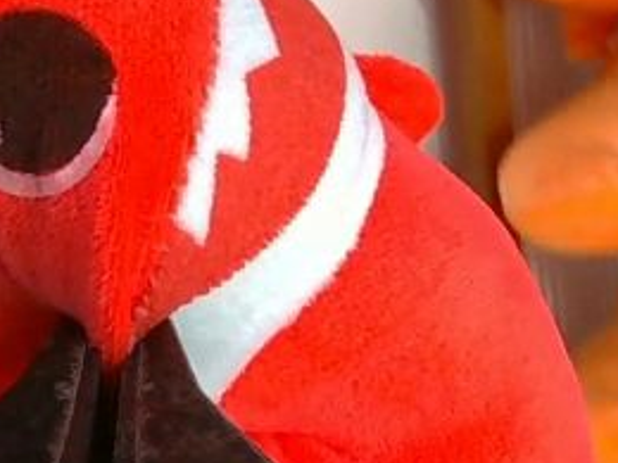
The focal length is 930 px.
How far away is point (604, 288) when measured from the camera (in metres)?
0.483

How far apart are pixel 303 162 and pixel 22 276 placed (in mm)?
46

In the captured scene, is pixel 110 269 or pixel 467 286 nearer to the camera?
pixel 110 269

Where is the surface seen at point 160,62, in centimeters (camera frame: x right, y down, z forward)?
(-2.1, -2.3, 12.7)

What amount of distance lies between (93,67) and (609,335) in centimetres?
33.9

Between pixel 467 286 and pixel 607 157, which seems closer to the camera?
pixel 467 286

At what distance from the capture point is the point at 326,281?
15.0 centimetres

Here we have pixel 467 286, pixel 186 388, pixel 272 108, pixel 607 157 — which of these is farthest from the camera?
pixel 607 157

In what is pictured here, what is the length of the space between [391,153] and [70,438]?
92mm

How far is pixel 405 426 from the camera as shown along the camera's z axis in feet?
0.507

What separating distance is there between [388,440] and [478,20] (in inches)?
10.33

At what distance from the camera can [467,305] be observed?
161mm

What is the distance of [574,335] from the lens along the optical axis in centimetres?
47.0

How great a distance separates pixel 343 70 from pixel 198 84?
0.034 meters

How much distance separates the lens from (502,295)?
168 millimetres

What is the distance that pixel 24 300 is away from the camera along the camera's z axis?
12.5cm

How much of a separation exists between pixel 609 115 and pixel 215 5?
0.256 metres

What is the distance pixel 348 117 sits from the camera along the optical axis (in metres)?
0.153

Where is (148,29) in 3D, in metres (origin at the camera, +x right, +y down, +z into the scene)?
(-0.022, -0.028, 0.128)

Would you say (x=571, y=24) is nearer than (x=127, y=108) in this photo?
No

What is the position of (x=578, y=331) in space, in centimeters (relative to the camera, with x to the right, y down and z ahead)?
(12.7, 4.8, 47.3)

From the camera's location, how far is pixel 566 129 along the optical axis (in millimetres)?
352

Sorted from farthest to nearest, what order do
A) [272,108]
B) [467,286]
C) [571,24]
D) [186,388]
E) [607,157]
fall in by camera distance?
1. [571,24]
2. [607,157]
3. [467,286]
4. [272,108]
5. [186,388]
